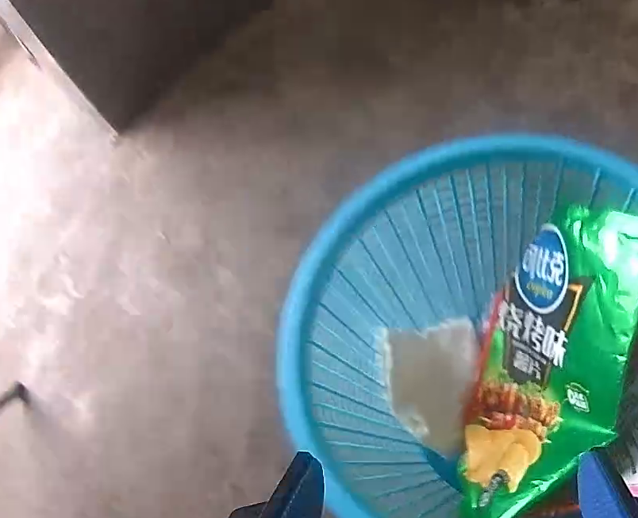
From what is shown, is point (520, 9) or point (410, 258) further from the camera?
point (520, 9)

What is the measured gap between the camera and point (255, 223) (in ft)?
2.005

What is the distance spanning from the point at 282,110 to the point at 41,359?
0.510 m

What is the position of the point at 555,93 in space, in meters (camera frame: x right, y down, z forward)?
(0.292, -0.230, 0.566)

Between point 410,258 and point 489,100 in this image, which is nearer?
point 410,258

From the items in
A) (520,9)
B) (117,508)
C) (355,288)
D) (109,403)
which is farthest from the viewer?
(520,9)

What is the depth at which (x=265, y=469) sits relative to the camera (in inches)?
18.13

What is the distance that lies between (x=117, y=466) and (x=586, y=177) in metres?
0.570

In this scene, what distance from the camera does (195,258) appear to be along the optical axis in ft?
2.038

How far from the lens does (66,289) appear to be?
70.0cm

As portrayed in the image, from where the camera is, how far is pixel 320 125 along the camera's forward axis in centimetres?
65.8

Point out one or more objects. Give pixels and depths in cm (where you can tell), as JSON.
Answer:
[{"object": "blue basket", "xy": [313, 305], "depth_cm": 29.0}, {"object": "pale scrap", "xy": [428, 372]}, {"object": "green chip bag", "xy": [547, 368]}]

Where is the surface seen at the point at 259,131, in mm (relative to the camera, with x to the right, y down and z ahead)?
(-93, -184, 696)

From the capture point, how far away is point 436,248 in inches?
14.29

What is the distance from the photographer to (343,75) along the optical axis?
698 mm

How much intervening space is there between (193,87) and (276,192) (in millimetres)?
346

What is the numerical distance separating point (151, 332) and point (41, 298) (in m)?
0.282

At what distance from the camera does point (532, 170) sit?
325 mm
